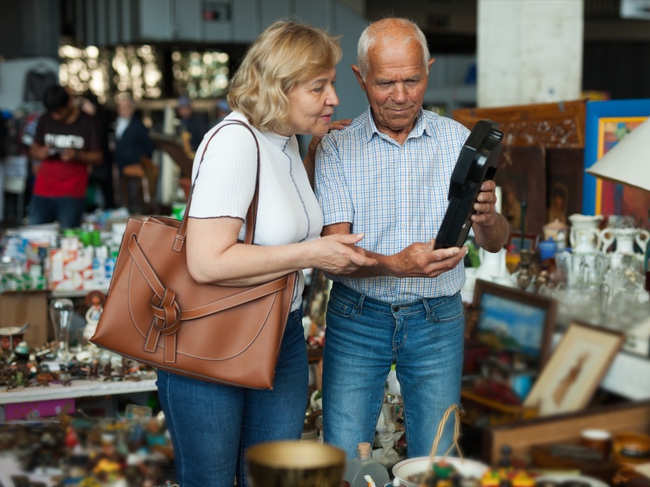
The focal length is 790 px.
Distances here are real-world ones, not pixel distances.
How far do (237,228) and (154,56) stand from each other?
33.0 ft

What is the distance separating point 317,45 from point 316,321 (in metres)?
2.07

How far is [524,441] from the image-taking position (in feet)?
3.79

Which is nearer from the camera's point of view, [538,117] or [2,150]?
[538,117]

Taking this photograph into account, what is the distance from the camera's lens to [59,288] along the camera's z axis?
418 centimetres

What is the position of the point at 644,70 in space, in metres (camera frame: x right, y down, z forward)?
(6.30, -3.41, 15.63)

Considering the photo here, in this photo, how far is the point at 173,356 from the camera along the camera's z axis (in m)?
1.67

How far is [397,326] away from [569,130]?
192cm

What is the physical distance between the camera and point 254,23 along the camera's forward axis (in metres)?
9.89

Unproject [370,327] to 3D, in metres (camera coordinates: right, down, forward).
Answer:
(0.12, 0.21, 2.00)

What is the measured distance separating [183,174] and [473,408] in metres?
4.47

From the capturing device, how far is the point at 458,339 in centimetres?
203

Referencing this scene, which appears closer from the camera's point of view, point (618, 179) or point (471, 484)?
point (471, 484)

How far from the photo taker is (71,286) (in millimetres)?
4199

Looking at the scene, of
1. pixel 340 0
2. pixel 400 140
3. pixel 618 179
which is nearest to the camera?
pixel 400 140

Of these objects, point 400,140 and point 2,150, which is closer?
point 400,140

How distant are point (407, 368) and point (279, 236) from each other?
0.59 metres

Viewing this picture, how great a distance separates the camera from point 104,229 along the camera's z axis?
17.6 ft

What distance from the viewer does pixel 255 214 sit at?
5.35 feet

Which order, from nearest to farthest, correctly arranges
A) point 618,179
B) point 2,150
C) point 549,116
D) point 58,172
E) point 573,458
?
point 573,458, point 618,179, point 549,116, point 58,172, point 2,150

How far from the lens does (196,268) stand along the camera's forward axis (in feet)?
5.26

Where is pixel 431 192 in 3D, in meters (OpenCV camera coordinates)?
(0.26, -0.13, 1.97)

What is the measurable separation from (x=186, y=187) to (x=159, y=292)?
3.47m
